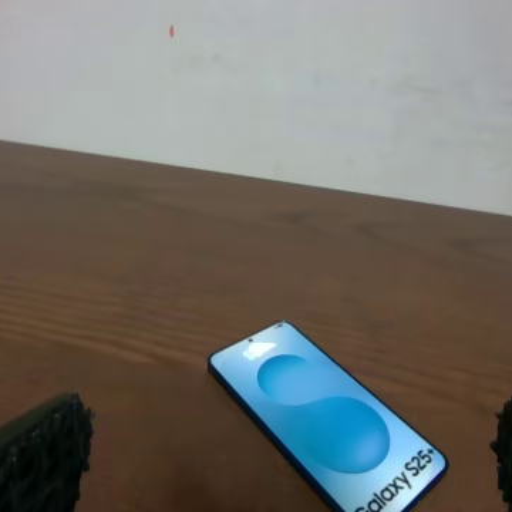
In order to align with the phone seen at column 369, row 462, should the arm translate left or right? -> Right
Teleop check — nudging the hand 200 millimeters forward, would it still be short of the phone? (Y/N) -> N
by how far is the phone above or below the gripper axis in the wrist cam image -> 151 millimeters down
